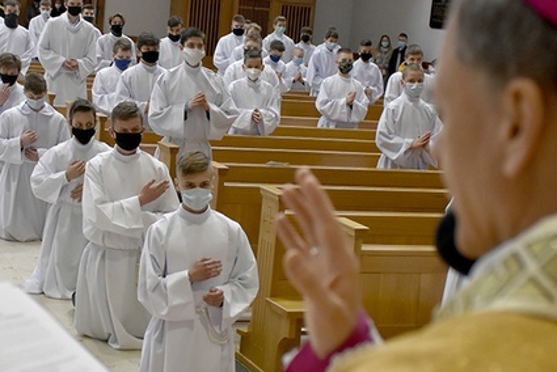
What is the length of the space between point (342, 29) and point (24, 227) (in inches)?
669

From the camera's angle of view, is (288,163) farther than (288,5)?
No

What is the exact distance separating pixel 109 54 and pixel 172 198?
414 inches

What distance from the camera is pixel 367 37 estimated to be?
2583cm

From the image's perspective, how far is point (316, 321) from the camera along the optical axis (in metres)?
1.72

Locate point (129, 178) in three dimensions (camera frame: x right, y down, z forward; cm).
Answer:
(-109, -5, 804)

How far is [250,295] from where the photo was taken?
21.1ft

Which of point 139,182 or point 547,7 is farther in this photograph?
point 139,182

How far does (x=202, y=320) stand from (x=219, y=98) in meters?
5.49

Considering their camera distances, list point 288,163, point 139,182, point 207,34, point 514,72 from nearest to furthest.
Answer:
1. point 514,72
2. point 139,182
3. point 288,163
4. point 207,34

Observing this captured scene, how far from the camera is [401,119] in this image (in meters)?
11.8

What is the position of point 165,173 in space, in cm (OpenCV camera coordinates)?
(-83, -9, 813)

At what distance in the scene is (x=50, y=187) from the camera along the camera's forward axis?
8.91m

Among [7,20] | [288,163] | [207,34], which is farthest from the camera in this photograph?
[207,34]

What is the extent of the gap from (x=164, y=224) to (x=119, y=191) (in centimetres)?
156

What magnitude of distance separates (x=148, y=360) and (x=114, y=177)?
75.5 inches

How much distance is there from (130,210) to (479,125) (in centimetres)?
660

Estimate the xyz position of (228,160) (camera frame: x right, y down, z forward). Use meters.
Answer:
(-0.44, -0.22, 9.69)

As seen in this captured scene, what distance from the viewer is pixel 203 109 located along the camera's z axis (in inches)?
434

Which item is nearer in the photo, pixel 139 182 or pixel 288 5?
pixel 139 182

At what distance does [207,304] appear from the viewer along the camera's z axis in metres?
6.37

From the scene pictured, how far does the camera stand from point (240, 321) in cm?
823

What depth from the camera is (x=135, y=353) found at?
774 cm
